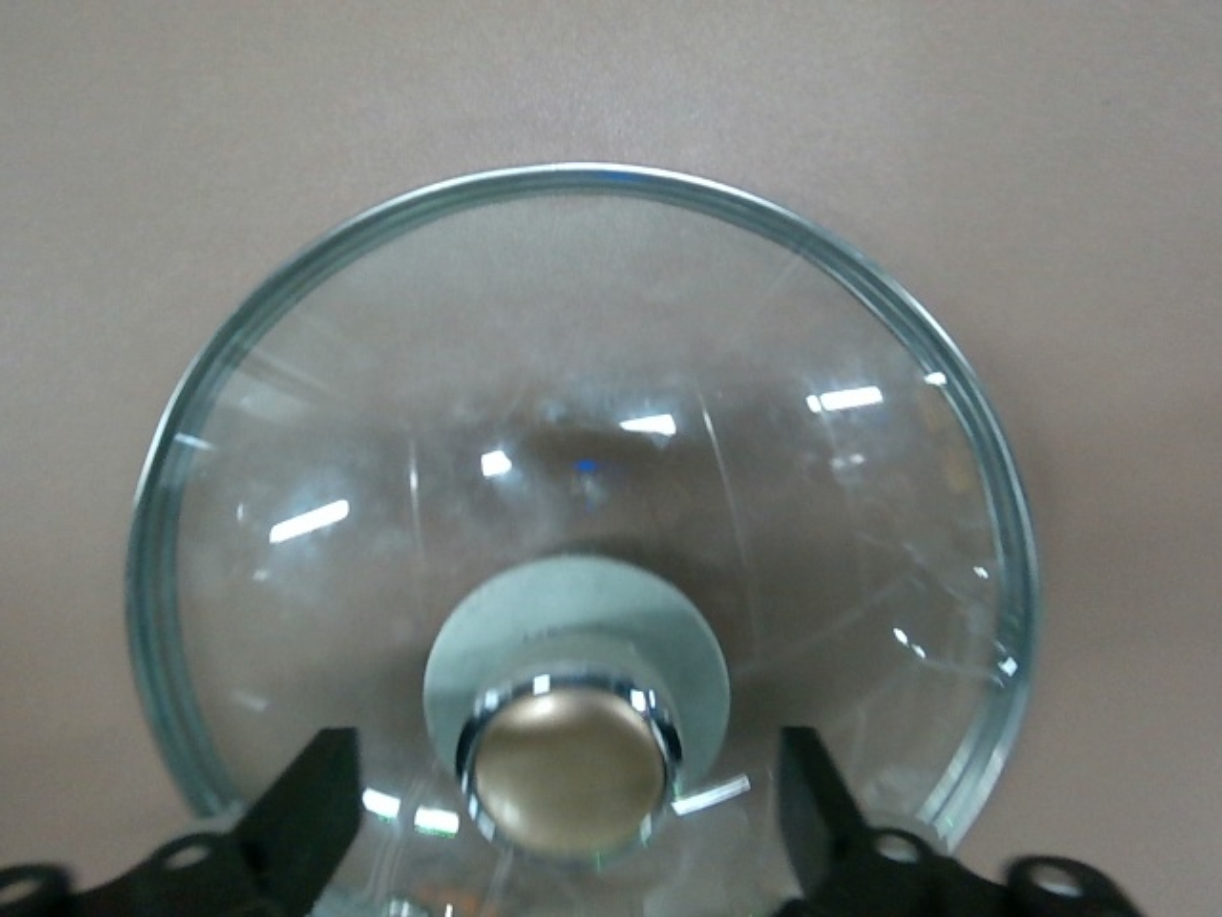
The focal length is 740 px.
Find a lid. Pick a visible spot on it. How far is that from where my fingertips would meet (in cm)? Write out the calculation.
Where the fingertips would meet: at (570, 746), depth ≈ 16.4 cm
Lid: at (579, 478), depth ≈ 19.3 cm
Forward = object depth − fingertip depth = 19.3 − 16.4 = 2.9 cm
Right of the fingertips ≈ 0.1 cm
Down from the fingertips ≈ -5.9 cm
Straight-line distance = √(forward² + right² + down²) = √(2.9² + 0.1² + (-5.9)²) = 6.6 cm
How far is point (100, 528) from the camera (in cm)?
19.5
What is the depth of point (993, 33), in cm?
17.1
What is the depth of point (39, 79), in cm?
17.3
